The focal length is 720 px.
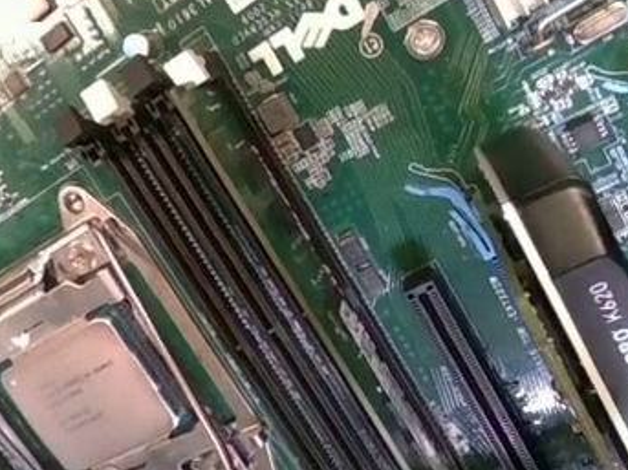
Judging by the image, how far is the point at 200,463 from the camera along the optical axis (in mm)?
197

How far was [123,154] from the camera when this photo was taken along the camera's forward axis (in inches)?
6.77

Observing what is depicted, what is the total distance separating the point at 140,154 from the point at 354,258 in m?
0.06

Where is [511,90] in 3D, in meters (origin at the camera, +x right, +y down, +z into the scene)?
(0.042, -0.031, 0.166)

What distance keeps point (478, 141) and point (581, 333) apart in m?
0.07

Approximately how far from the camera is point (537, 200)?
104mm

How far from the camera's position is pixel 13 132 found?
180 mm

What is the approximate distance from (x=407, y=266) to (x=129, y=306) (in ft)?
0.24

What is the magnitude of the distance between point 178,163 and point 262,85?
1.05 inches

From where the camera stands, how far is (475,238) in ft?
0.52

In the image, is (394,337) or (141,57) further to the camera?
(394,337)

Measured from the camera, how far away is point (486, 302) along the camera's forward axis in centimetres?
18.1

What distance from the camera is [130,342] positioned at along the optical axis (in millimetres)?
188

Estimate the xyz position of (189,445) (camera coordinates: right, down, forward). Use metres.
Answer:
(-0.034, 0.058, 0.194)

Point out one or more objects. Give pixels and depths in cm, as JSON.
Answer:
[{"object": "cpu", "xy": [88, 397], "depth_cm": 19.2}, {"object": "graphics card", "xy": [627, 408], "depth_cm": 10.8}]

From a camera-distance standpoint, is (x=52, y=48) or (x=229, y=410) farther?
(x=229, y=410)

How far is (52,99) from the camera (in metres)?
0.18
